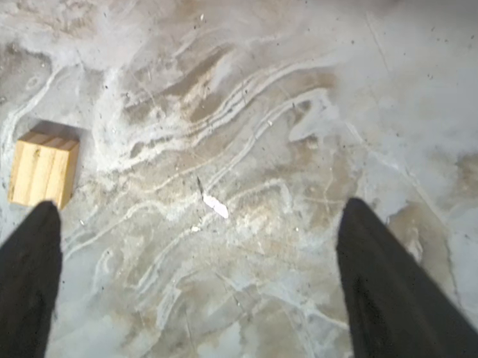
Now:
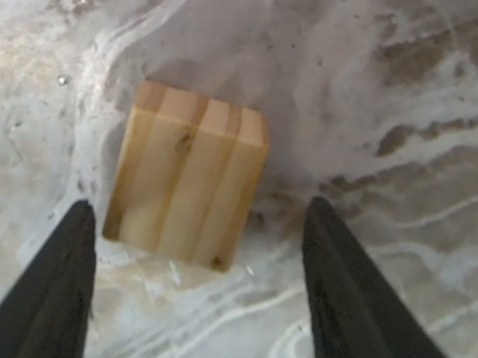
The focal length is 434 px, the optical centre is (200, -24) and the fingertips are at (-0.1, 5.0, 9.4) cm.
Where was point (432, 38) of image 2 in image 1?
[144, 102]
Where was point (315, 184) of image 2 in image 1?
[105, 174]
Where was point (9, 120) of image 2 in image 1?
out of view
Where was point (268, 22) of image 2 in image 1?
[78, 101]
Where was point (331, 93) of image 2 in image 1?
[107, 130]
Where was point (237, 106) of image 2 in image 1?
[67, 139]
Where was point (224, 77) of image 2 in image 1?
[62, 126]
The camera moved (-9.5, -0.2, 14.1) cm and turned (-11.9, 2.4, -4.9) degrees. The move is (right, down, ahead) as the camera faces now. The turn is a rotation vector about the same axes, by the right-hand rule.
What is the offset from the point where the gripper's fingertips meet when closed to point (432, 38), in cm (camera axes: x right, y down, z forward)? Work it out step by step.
In image 1: (144, 102)
Lens distortion: small
With the camera's turn undone = (144, 102) rotated by (11.9, -2.4, 4.9) degrees = (121, 3)
Disparity in x = 121 - 432 = -311 px
Pixels from centre = 121 - 200 = -79 px
Depth = (focal length × move right - pixels from centre × move ahead) / disparity = (434 × (-9.5) - (-79) × 14.1) / (-311) = (-4123 - (-1113.9)) / (-311) = -3009.1 / (-311) = 9.7 cm
Right of the camera = (x - centre x) × depth / focal length = (432 - 200) × 9.7 / 434 = 5.2 cm
Down from the camera = (y - centre y) × depth / focal length = (38 - (-24)) × 9.7 / 434 = 1.4 cm
From the fingertips = (right, down, depth) - fingertips = (5.2, 1.4, 9.7) - (-0.1, 5.0, 9.4) = (5.3, -3.6, 0.3) cm
Between the fingers? no
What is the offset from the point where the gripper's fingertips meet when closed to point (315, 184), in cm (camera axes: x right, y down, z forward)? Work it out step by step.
In image 1: (105, 174)
Lens distortion: small
With the camera's turn undone = (105, 174) rotated by (11.9, -2.4, 4.9) degrees = (81, 66)
Disparity in x = 81 - 315 = -234 px
Pixels from centre = 81 - 200 = -119 px
Depth = (focal length × move right - pixels from centre × move ahead) / disparity = (434 × (-9.5) - (-119) × 14.1) / (-234) = (-4123 - (-1677.9)) / (-234) = -2445.1 / (-234) = 10.4 cm
Right of the camera ≈ 2.8 cm
Down from the camera ≈ 4.7 cm
From the fingertips = (right, down, depth) - fingertips = (2.8, 4.7, 10.4) - (-0.1, 5.0, 9.4) = (2.9, -0.3, 1.0) cm
Between the fingers? maybe
